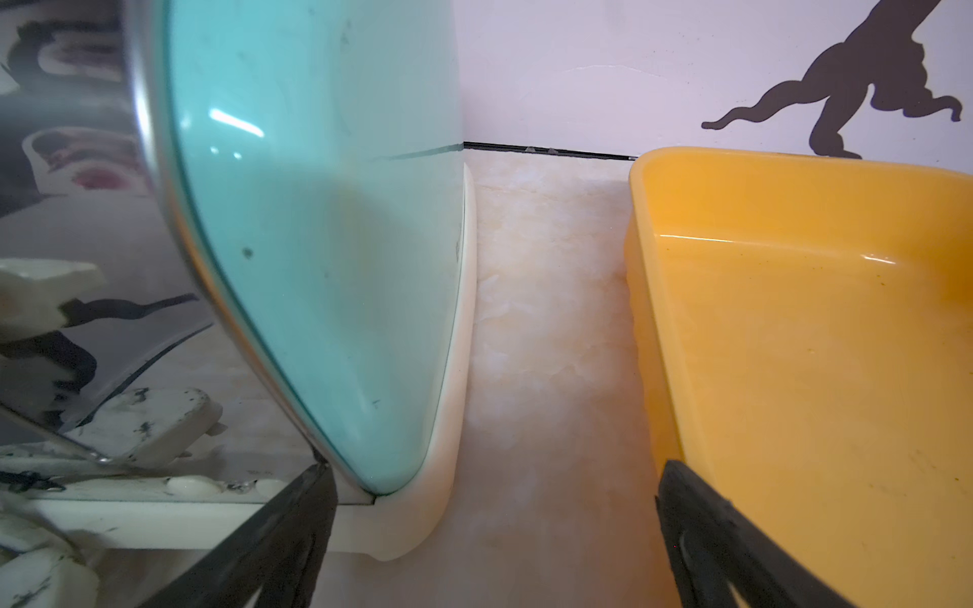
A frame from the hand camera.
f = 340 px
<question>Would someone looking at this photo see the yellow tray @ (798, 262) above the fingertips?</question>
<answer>Yes.</answer>
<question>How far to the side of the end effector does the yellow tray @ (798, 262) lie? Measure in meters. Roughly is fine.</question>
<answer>About 0.23 m to the right.</answer>
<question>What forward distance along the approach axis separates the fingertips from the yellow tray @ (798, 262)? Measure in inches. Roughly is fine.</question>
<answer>The yellow tray @ (798, 262): 7 in.</answer>
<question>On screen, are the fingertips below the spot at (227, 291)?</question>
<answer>Yes.</answer>
